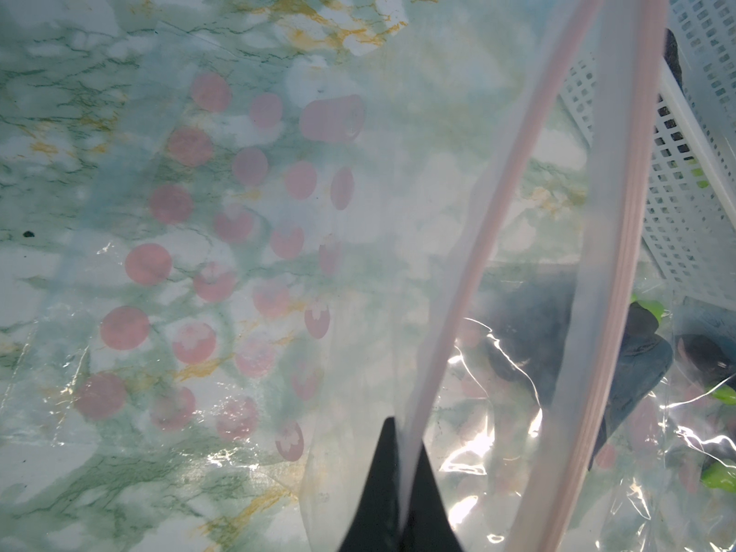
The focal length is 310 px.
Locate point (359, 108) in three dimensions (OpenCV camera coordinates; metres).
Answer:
(-0.006, -0.133, 0.255)

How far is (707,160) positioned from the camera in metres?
0.204

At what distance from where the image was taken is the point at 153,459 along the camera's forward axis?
0.224m

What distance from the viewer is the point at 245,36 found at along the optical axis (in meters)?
0.238

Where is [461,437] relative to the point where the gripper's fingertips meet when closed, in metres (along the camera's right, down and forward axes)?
(0.074, 0.085, 0.172)

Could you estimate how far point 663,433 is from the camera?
1.045 feet

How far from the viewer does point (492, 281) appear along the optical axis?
0.278 metres

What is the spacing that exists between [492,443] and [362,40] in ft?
1.147

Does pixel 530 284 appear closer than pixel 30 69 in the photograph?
No

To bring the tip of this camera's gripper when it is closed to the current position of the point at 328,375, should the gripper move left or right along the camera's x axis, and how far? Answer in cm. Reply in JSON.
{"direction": "left", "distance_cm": 3.8}

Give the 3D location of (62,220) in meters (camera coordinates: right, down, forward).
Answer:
(-0.195, -0.034, 0.215)

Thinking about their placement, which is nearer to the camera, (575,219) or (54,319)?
(54,319)

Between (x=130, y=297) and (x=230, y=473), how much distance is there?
0.133 metres

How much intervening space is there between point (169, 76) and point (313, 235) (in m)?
0.145

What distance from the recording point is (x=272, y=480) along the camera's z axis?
0.784 ft

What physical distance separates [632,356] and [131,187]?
42.8 centimetres

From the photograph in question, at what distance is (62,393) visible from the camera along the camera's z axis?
0.215m

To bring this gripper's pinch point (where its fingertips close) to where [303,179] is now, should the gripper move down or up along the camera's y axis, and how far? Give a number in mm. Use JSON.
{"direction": "up", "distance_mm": 118}

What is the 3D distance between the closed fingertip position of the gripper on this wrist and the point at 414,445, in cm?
1.7

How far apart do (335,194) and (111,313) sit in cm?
16.8

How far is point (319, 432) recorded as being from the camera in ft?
0.808

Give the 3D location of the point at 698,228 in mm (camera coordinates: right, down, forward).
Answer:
(295, -39, 248)

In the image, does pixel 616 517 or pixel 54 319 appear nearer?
pixel 54 319

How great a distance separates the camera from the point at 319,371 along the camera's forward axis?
246mm

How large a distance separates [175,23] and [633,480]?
0.563 meters
